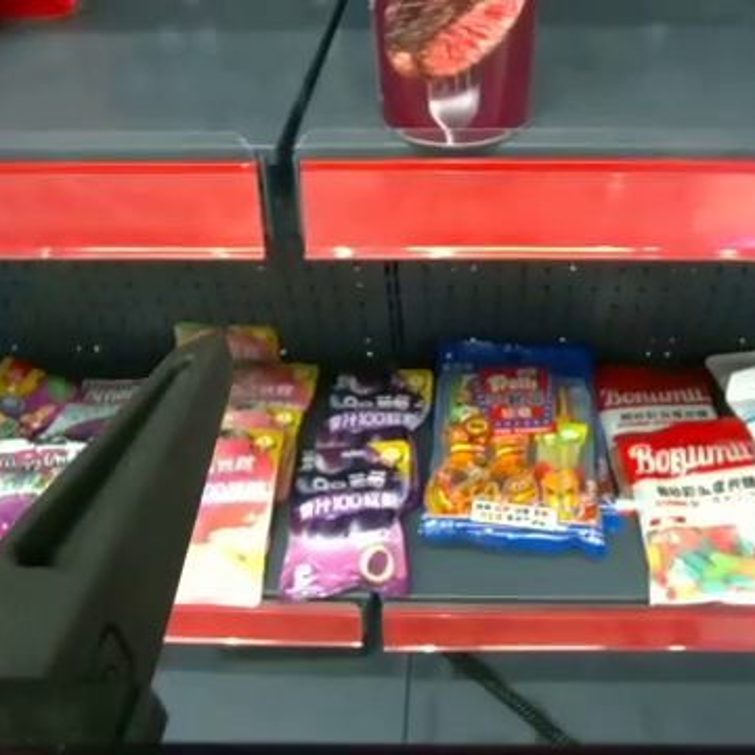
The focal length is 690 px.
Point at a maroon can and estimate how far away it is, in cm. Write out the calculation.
Location: (454, 42)
Endpoints: (380, 74), (529, 74)
Apparent size = 529 - 380 = 149 px
Real size ≈ 6.0 cm
Distance = focal length · real size / apparent size = 690 · 6.0 / 149 = 27.8 cm
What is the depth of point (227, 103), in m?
0.319
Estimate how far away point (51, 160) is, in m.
0.291
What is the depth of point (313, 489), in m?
0.659
